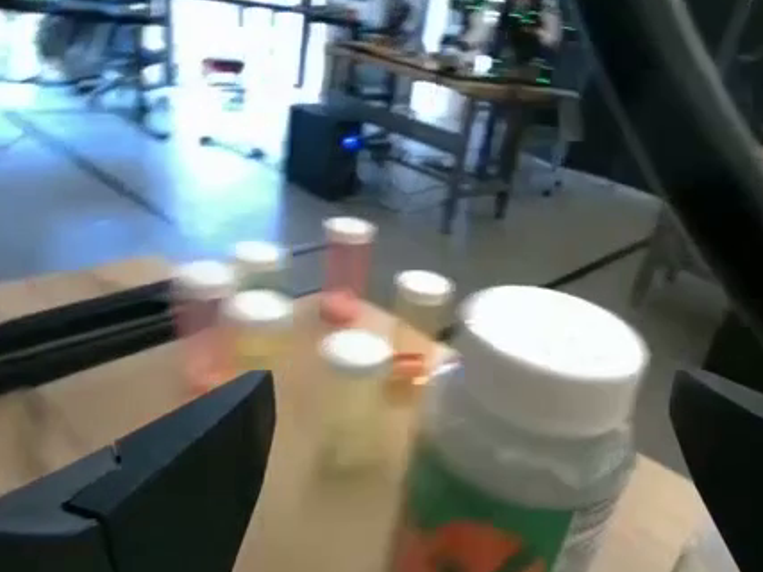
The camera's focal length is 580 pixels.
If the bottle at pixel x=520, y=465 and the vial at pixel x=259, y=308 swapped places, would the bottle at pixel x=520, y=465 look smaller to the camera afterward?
yes
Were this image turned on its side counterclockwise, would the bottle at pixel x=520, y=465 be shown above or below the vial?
above
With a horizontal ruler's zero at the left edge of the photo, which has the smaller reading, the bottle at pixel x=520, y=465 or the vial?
the vial
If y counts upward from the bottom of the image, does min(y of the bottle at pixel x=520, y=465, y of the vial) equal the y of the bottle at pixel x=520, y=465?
yes
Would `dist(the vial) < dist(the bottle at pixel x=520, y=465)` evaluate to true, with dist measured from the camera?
no
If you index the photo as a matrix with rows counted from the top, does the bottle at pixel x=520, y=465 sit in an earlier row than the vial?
no
